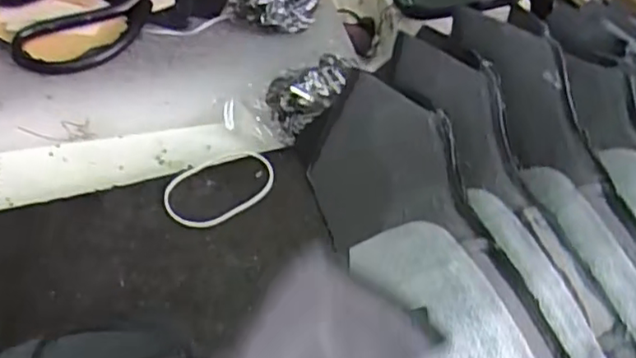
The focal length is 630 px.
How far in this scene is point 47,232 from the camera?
1.104 feet

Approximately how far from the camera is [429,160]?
1.042ft

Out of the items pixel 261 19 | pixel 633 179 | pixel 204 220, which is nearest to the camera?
pixel 633 179

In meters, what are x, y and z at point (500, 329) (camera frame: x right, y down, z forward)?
(0.069, 0.057, 0.240)

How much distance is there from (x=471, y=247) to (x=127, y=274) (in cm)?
17.0

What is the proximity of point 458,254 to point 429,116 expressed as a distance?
0.094 meters

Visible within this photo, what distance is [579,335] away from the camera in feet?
0.801

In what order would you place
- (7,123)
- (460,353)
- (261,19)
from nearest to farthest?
(460,353)
(7,123)
(261,19)

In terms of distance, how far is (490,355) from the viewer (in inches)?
9.31

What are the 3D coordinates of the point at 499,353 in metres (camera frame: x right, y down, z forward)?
(0.068, 0.065, 0.236)

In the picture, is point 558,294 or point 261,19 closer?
point 558,294

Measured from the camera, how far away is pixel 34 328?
0.293 m

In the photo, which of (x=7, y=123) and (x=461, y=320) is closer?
(x=461, y=320)

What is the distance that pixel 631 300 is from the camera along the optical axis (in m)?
0.252

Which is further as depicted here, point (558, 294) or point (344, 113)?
point (344, 113)

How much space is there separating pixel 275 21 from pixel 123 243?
0.194m

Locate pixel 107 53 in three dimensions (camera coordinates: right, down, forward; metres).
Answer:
(-0.142, -0.085, 0.422)

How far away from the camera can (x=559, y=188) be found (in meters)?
0.297

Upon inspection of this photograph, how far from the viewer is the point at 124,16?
44.3 cm

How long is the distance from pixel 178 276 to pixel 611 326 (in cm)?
19.6

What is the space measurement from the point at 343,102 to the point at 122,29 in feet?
0.592

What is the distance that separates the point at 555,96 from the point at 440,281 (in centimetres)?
12.8

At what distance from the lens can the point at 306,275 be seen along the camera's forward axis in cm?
16.0
